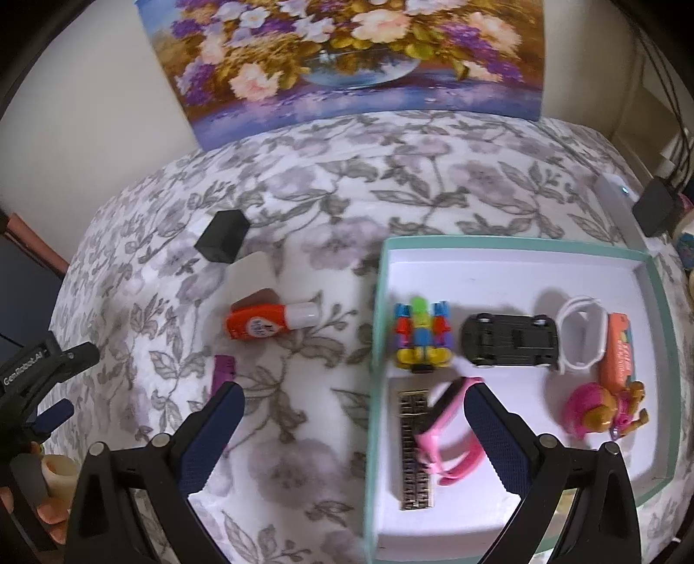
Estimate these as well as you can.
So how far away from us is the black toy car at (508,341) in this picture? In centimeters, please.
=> approx. 14.8cm
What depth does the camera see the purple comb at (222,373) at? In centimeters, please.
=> approx. 19.6cm
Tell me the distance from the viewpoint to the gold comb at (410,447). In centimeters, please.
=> approx. 14.2cm
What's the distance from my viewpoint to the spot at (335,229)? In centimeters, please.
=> approx. 23.8cm
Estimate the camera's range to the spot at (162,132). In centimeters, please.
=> approx. 36.7cm
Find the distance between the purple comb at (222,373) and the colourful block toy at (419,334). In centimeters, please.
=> approx. 15.6cm
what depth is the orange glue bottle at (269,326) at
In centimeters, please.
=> approx. 19.3cm
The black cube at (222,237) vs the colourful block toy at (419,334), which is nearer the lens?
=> the colourful block toy
